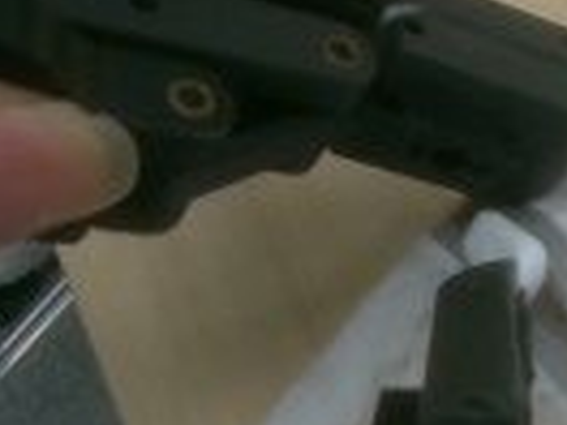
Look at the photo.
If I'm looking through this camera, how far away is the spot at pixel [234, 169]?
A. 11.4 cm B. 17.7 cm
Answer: A
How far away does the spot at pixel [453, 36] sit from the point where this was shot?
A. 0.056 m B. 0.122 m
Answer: B
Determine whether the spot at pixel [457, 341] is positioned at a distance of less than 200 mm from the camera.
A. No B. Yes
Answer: B
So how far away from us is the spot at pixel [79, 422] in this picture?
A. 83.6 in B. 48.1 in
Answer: B
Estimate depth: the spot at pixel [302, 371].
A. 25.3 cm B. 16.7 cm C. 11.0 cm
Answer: B
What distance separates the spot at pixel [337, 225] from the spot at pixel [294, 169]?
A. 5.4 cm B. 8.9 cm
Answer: A
